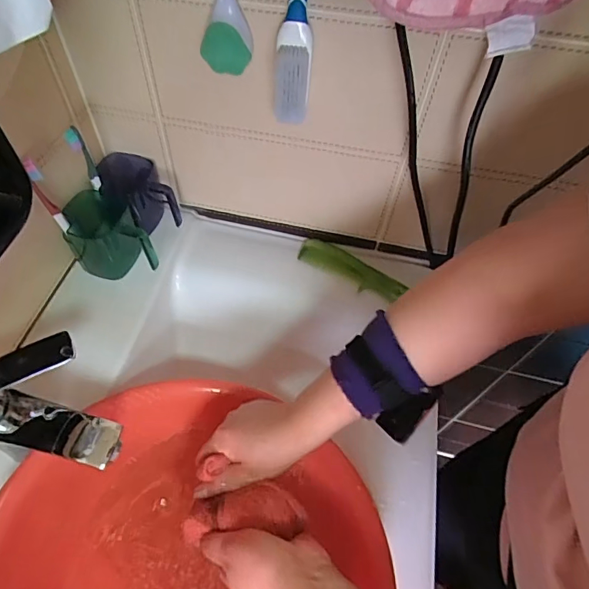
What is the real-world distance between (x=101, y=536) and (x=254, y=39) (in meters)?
0.545

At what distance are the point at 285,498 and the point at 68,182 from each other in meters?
0.431

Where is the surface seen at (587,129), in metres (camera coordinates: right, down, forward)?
(0.279, -0.160, 0.423)

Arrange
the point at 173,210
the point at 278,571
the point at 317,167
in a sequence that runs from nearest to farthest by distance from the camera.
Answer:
1. the point at 278,571
2. the point at 317,167
3. the point at 173,210

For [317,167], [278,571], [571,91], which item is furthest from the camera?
[317,167]

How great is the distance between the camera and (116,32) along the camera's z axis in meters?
0.437

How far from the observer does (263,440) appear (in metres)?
0.439

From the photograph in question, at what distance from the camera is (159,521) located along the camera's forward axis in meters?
0.514

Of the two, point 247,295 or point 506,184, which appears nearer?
point 506,184

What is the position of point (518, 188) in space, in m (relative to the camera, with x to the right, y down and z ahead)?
(0.244, -0.118, 0.488)

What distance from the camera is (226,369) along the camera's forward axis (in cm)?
66.4

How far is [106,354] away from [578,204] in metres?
0.514

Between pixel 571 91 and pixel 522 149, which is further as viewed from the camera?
pixel 522 149

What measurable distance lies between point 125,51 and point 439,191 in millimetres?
393

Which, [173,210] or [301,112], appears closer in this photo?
[301,112]

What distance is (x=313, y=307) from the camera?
2.061 ft

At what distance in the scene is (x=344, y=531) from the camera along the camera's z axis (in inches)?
18.79

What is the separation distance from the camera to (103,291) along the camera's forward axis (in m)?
0.578

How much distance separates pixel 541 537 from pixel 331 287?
365mm

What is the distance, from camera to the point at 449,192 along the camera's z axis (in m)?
0.521

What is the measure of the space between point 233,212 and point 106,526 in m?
0.417

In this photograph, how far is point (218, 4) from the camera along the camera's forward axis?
36.8cm

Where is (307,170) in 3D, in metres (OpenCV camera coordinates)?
(0.015, -0.157, 0.542)
